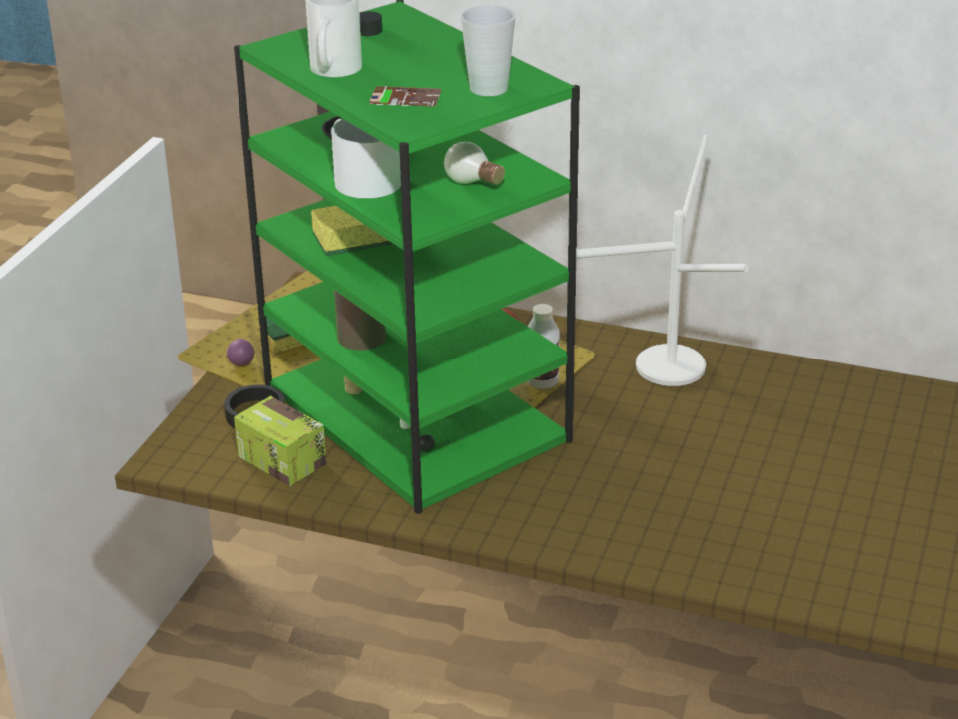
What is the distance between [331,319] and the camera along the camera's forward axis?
254.7 cm

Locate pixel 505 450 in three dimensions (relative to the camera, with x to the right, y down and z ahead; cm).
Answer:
(3.8, 13.2, 249.5)

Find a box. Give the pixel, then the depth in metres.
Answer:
(280, 440), 2.432 metres

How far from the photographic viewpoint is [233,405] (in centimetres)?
262.0

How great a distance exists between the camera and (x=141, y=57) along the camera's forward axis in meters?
3.984

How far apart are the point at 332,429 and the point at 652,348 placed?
0.538 m

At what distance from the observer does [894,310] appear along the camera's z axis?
2.896 meters

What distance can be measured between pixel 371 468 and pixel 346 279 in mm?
288

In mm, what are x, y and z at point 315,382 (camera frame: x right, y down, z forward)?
(-250, 36, 2652)

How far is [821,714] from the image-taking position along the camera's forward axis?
303.7 cm

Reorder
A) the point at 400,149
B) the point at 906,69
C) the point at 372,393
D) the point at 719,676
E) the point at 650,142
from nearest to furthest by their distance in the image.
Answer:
1. the point at 400,149
2. the point at 372,393
3. the point at 906,69
4. the point at 650,142
5. the point at 719,676

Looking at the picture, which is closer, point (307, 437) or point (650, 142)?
point (307, 437)

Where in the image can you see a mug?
(334, 37)

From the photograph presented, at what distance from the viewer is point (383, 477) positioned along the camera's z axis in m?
2.454

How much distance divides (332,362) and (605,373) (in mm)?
469

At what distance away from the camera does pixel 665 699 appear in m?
3.073

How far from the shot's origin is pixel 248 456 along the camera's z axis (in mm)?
2501

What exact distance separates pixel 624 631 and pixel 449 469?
2.956 ft
